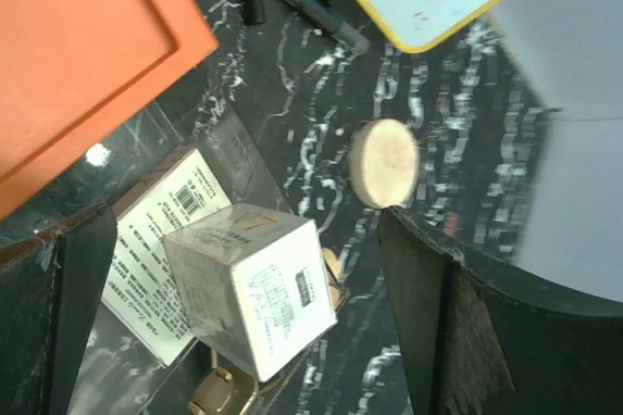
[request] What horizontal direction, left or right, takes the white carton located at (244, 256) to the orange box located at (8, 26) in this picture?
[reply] left
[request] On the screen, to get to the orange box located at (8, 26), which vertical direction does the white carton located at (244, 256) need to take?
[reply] up
